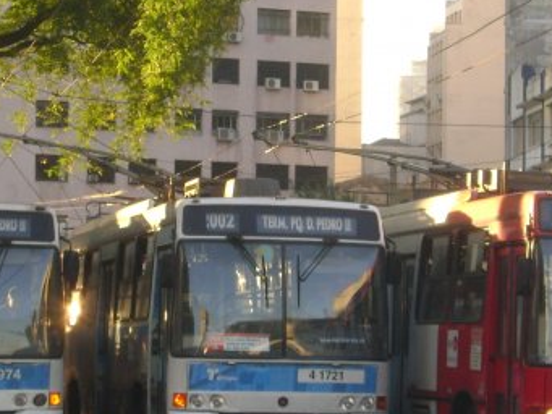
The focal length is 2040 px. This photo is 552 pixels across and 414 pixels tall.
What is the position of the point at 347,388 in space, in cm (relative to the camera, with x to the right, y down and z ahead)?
(74, 190, 2122)

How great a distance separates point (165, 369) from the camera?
837 inches

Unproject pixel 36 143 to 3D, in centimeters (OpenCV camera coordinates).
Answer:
(-425, -114, 3619)

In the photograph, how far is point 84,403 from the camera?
90.5 feet

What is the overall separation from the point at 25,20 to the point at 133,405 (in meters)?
8.58

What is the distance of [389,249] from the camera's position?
22563 mm

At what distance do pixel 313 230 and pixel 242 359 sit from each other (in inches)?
64.9

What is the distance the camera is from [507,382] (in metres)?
19.6

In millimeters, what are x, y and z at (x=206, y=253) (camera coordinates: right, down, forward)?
(-728, 482, 21307)

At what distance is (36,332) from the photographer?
22.3 metres

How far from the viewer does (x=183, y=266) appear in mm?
21212

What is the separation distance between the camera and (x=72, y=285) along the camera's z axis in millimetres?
22659

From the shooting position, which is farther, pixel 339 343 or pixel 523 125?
pixel 523 125

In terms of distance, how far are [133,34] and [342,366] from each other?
31.1 ft

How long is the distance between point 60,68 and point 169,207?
35.1 ft

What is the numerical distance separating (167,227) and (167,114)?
9.93 m

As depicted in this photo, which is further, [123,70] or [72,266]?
[123,70]

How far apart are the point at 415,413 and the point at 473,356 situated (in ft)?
8.09

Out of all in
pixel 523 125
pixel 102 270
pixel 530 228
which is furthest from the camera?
pixel 523 125

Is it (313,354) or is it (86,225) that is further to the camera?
(86,225)

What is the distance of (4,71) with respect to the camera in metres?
34.4

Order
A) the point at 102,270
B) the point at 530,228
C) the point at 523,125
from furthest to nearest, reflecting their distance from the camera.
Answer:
the point at 523,125 → the point at 102,270 → the point at 530,228

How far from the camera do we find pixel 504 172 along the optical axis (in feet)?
70.9
